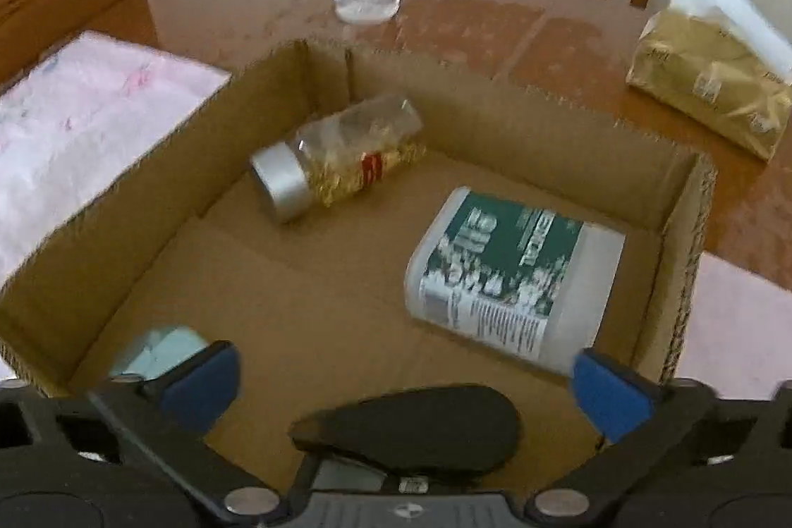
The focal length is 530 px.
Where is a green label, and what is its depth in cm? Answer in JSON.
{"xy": [511, 280], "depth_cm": 20.3}
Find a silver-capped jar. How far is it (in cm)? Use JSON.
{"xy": [335, 161], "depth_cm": 26.3}
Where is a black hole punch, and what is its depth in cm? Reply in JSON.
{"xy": [419, 432], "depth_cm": 18.7}
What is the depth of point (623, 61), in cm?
41.0
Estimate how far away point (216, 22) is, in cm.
47.3
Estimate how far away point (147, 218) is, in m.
0.25
